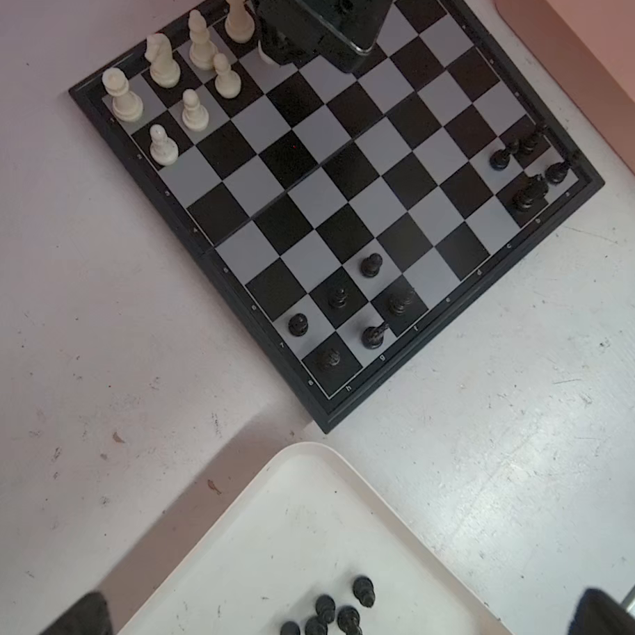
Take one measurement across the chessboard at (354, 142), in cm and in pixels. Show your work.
Real size ~ 24.6 cm
Opposite edges: (196, 262), (493, 39)
Size in the image = sqrt((493 - 196)**2 + (262 - 39)**2) = 371 px
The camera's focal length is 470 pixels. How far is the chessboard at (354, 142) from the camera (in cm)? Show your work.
Depth = focal length * real size / size in the image = 470 * 24.6 / 371 = 31.2 cm
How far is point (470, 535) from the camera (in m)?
0.302
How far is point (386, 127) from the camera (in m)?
0.305
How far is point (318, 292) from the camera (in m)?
0.287
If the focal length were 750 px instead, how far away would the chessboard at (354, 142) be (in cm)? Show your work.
Depth = focal length * real size / size in the image = 750 * 24.6 / 371 = 49.7 cm
